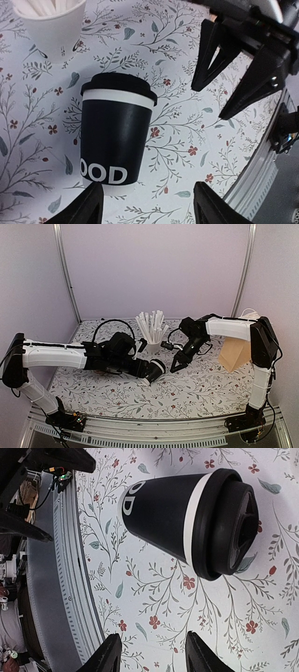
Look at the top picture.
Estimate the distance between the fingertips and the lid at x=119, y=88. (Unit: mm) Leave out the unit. 89
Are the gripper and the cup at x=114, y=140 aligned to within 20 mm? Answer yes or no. No
